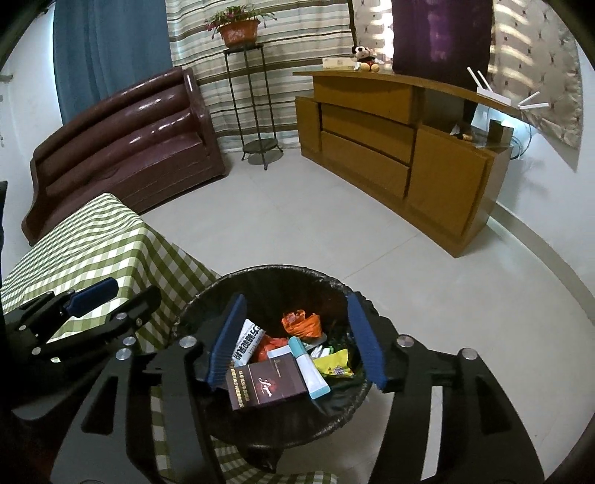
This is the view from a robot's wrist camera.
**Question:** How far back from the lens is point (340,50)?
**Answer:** 1.314 m

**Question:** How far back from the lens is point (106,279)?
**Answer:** 0.141 m

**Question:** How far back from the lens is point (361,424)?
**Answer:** 0.472 m

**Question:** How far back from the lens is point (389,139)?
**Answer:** 0.901 m

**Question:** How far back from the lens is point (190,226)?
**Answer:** 1.256 m

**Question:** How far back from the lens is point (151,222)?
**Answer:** 1.347 m

